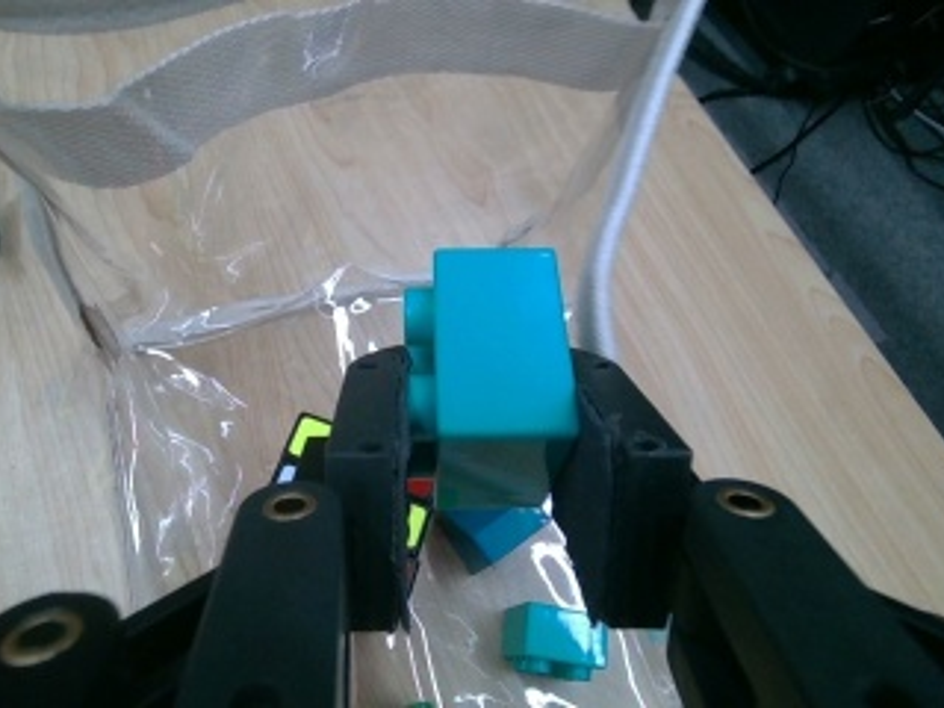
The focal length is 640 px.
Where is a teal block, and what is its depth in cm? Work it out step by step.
Location: (553, 641)
Endpoints: (505, 633), (606, 651)
Span in pixels = √((606 − 505)² + (651 − 633)²) = 103 px
Physical span ≈ 3.8 cm
Depth = focal length × physical span / span in pixels = 640 × 3.8 / 103 = 23.6 cm
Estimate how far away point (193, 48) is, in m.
0.147
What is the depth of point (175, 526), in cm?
25.9
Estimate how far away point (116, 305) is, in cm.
29.6
